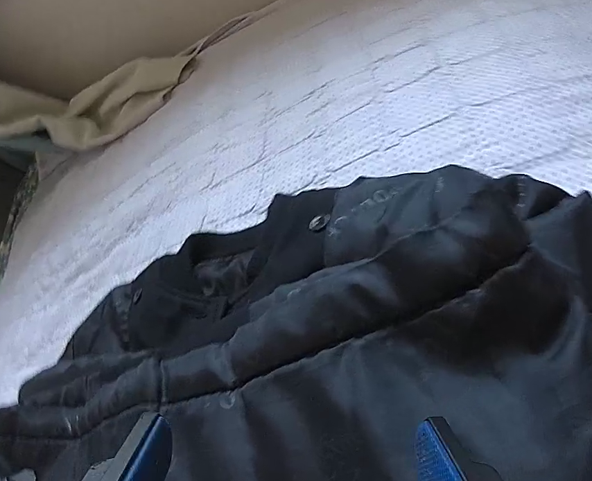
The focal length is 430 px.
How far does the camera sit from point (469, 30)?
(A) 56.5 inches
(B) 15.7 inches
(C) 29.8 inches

B

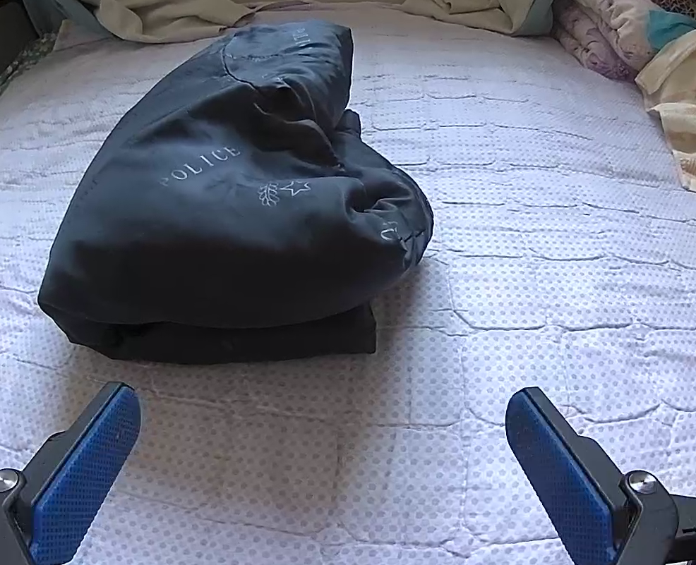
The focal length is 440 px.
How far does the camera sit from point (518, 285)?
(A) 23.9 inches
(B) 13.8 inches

B

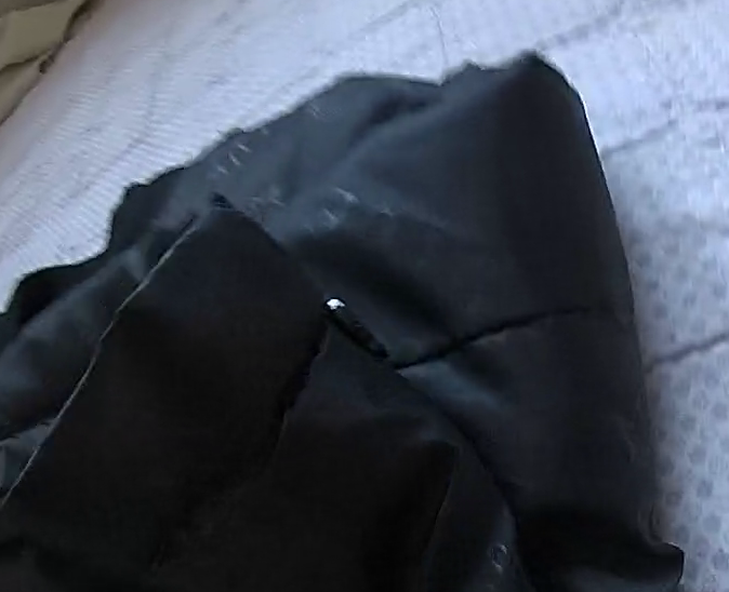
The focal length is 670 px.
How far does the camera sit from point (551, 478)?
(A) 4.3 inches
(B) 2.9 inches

A

